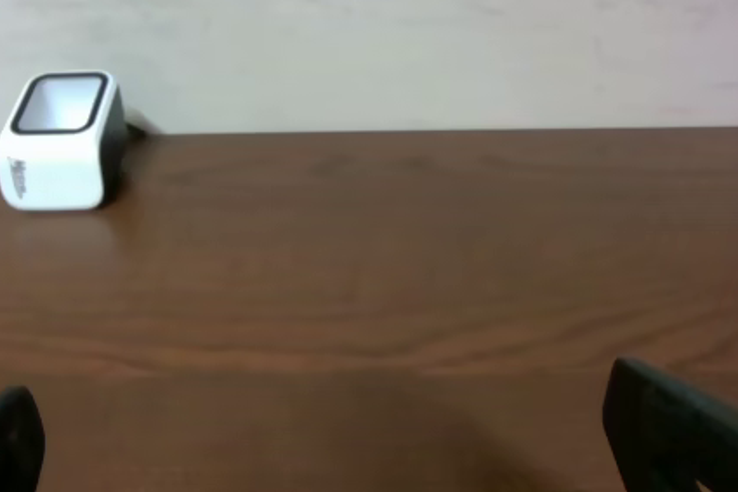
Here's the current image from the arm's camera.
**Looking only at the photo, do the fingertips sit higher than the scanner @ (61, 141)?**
No.

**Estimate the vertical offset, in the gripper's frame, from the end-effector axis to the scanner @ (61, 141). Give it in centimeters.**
Down: 6.0 centimeters.

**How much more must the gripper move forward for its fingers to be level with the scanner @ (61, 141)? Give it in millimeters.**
363 millimeters.

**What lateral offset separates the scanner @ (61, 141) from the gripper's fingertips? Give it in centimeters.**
Left: 19.9 centimeters.

